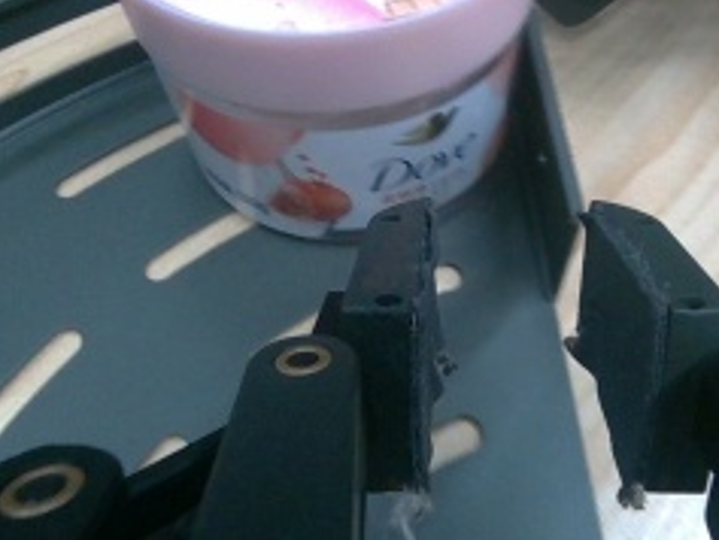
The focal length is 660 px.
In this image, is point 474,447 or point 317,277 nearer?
point 474,447

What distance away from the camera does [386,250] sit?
0.09 meters

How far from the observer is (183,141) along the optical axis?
0.20 m

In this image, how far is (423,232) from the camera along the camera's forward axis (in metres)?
0.10

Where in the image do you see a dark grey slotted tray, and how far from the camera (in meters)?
(1, 329), 0.175 meters

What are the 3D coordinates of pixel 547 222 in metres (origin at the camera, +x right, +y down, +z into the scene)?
(0.047, -0.012, 0.161)

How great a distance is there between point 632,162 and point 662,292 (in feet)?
0.41

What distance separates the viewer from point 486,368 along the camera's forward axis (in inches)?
6.19

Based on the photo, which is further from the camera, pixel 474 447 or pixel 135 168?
pixel 135 168

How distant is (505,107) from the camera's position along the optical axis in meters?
0.16

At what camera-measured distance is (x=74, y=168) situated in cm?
19.9

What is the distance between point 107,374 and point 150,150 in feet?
0.23

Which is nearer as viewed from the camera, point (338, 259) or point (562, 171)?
point (562, 171)

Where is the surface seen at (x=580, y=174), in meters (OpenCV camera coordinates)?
(0.065, -0.028, 0.185)

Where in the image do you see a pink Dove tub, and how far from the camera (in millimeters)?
[326, 10], 121 millimeters

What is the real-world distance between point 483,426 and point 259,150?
0.08 m

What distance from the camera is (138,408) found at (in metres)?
0.16

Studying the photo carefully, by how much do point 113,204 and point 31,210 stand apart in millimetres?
22

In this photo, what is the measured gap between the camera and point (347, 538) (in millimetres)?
53
